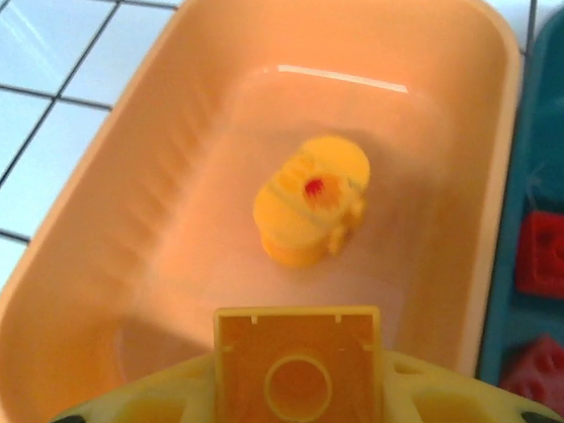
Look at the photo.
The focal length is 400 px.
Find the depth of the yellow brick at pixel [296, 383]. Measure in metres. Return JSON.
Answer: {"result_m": 0.070}
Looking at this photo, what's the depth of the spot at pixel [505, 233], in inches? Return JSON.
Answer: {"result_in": 5.3}
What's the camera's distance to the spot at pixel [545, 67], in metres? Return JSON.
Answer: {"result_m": 0.194}
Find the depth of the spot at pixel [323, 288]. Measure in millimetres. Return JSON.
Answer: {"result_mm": 197}
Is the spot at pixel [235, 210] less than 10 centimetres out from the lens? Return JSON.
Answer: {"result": false}
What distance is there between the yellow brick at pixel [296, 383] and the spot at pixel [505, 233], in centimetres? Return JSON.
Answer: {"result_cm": 10.1}
